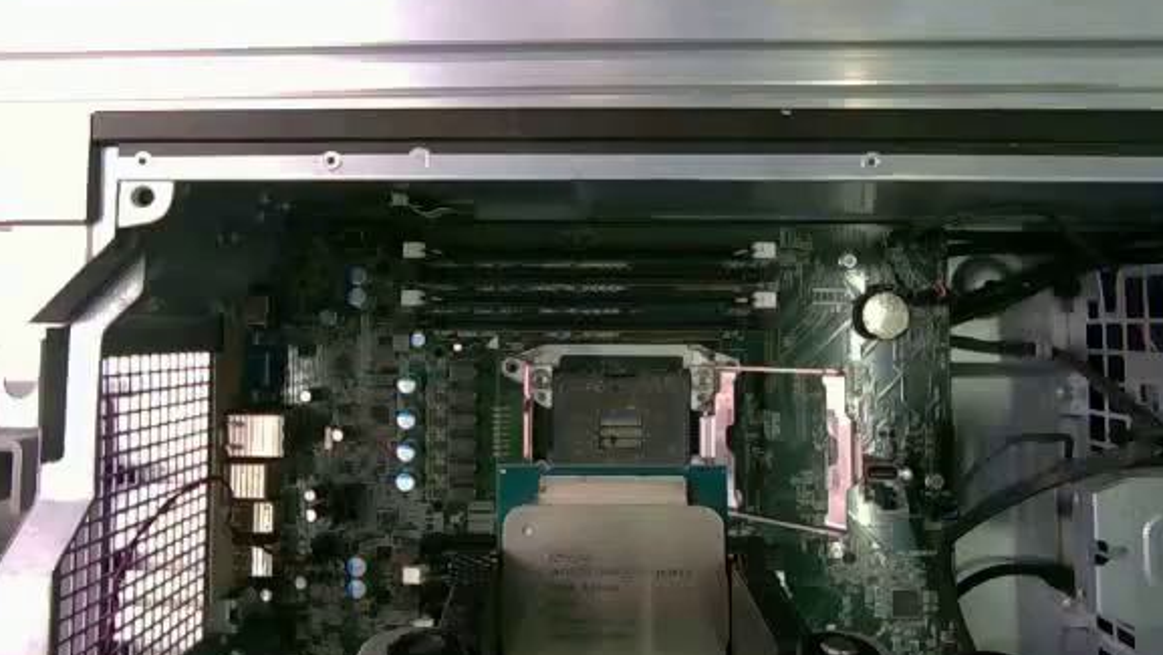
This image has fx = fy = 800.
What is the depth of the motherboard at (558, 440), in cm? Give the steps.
Physical size: about 30.1 cm
Edges: (229, 434), (950, 448)
Size in the image = sqrt((950 - 229)^2 + (448 - 434)^2) = 721 px
Distance = focal length * physical size / size in the image = 800 * 30.1 / 721 = 33.4 cm
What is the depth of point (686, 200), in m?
0.306
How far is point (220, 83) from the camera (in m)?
0.379
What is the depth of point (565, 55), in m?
0.378
